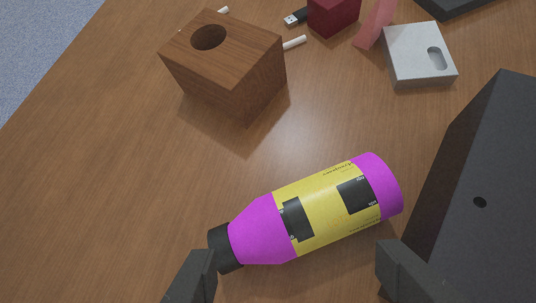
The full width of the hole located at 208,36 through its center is 3.2 centimetres.
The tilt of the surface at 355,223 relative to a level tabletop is 59 degrees.
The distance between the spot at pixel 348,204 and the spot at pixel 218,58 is 14.6 centimetres.
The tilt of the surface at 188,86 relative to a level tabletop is 90 degrees.
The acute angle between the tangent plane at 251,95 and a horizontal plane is 90 degrees.
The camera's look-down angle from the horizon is 62 degrees.
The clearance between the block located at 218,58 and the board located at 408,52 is 9.5 centimetres.
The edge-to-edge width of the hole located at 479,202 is 0.5 centimetres.
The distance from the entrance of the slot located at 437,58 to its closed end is 0.5 centimetres.
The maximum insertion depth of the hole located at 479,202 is 0.5 centimetres.
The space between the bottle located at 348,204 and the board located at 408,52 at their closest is 8.4 centimetres.
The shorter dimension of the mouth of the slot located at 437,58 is 1.1 centimetres.
